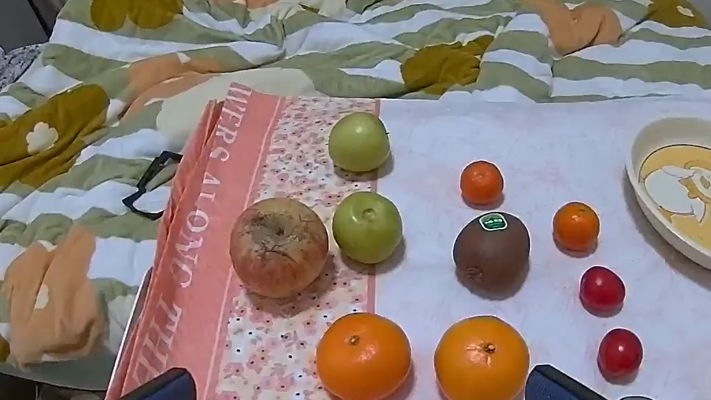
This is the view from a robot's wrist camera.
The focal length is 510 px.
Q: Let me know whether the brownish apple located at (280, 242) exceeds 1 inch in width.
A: yes
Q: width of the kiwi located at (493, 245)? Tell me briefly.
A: It's about 2.2 inches across.
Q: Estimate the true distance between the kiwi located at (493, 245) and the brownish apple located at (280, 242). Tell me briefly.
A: My estimate is 5.8 inches.
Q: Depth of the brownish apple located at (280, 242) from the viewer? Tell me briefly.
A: Maybe 13.8 inches.
